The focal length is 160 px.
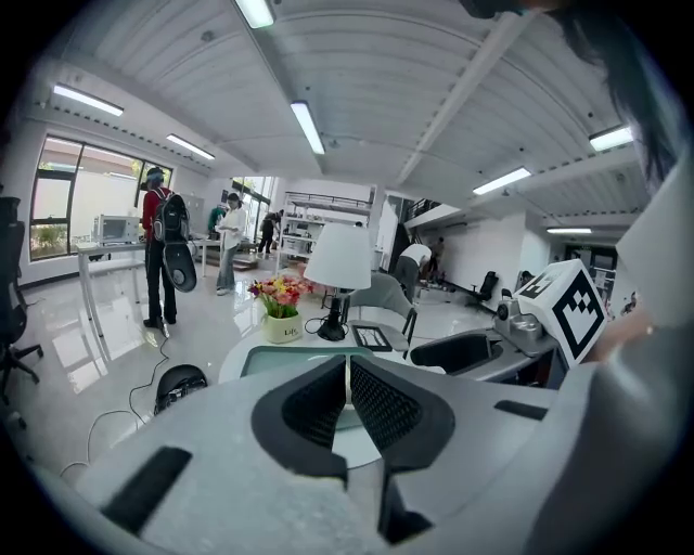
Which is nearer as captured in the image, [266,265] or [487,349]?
[487,349]

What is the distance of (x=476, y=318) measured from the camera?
10.482 ft

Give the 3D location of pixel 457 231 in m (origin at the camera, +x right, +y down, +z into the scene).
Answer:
(3.916, -1.628, 5.112)

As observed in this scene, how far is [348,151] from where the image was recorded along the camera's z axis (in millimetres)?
2707

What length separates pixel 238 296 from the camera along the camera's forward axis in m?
2.25

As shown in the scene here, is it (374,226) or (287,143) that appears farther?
(374,226)

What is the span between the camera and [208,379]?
80.6 cm

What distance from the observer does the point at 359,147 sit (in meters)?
2.54

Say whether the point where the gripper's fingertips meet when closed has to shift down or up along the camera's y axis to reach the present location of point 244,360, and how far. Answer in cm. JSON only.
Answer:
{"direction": "down", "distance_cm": 14.5}

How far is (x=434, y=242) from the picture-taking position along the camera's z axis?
5.98 m

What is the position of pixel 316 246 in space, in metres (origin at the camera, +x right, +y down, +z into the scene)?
(-0.092, -0.090, 0.477)

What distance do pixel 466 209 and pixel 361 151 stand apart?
319.6 centimetres

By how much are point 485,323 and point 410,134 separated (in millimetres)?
3944

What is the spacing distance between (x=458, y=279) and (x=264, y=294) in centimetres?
601.7

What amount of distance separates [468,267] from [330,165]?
4998mm

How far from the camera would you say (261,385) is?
0.216 feet

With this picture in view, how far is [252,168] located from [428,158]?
404.7 centimetres

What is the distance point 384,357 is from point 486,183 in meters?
3.26

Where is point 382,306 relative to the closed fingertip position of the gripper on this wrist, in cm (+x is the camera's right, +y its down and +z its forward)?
(27.4, 18.3, 118.4)

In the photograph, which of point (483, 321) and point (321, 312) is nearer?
point (321, 312)

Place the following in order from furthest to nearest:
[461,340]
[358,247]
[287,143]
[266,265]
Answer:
[266,265], [287,143], [358,247], [461,340]

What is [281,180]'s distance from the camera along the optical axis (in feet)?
14.37

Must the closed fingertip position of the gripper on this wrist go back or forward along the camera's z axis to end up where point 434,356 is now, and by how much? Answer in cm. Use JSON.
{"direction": "forward", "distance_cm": 7.3}

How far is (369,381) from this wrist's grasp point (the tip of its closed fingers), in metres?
0.03

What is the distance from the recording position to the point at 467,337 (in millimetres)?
170

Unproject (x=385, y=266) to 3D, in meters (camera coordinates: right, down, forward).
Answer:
(1.348, -0.383, 5.679)

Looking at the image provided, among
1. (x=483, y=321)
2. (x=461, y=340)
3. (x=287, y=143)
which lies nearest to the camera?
(x=461, y=340)
